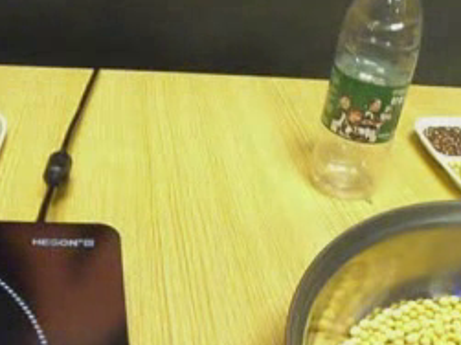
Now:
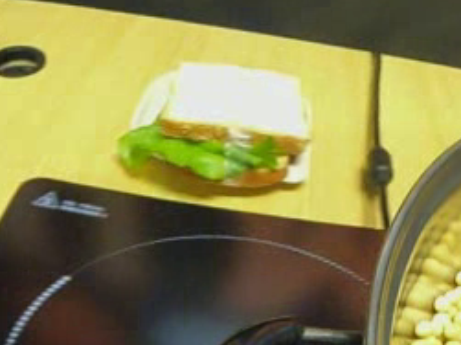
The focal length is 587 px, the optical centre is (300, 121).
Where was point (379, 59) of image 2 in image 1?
[98, 74]
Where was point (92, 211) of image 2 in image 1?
out of view
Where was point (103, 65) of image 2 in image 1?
out of view
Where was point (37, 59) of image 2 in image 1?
out of view
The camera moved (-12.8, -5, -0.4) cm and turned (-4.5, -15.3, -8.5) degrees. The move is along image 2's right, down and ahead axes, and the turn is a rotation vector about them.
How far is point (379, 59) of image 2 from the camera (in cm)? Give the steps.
Match in image 1: (98, 74)
Lens distortion: too large to triangulate
Estimated depth ≈ 64.1 cm
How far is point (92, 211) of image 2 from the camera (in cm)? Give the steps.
Match in image 1: out of view, so can't triangulate
Estimated depth ≈ 30.8 cm
